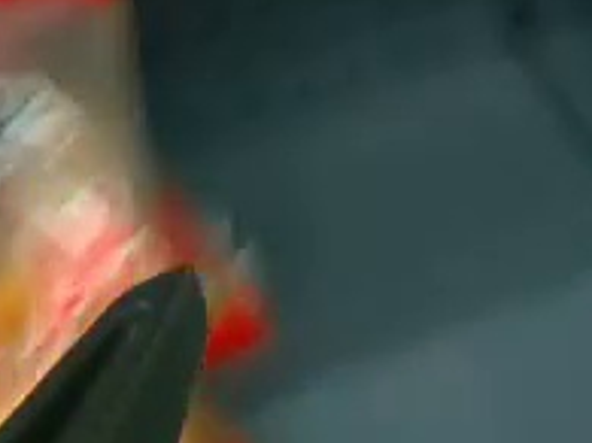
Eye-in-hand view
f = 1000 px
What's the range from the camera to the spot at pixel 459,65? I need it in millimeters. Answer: 492mm
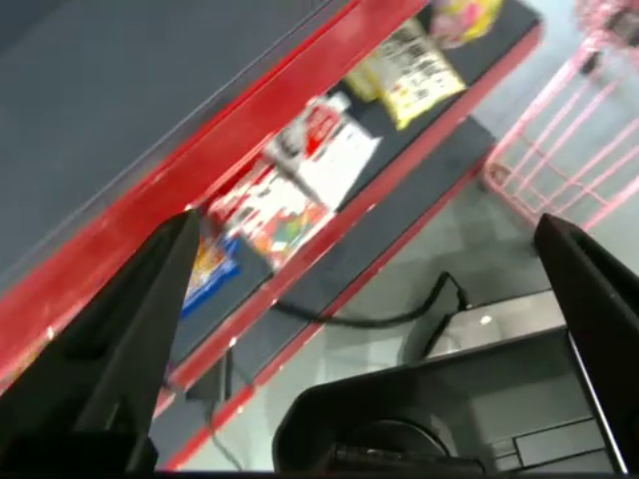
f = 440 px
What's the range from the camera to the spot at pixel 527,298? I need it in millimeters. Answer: 1122mm
